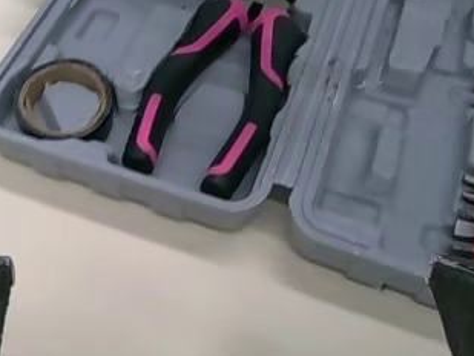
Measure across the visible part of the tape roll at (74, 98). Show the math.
Actual size ≈ 3.9 cm
Opposite edges: (17, 98), (114, 98)
Size in pixels = 114 − 17 = 97 px
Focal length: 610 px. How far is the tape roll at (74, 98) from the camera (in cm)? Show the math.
Depth = focal length × actual size / size in pixels = 610 × 3.9 / 97 = 24.5 cm
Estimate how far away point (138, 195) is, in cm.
22.7
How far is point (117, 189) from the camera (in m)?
0.23
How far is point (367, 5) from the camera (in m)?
0.27
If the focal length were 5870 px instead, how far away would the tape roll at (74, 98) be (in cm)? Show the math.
Depth = focal length × actual size / size in pixels = 5870 × 3.9 / 97 = 236.0 cm
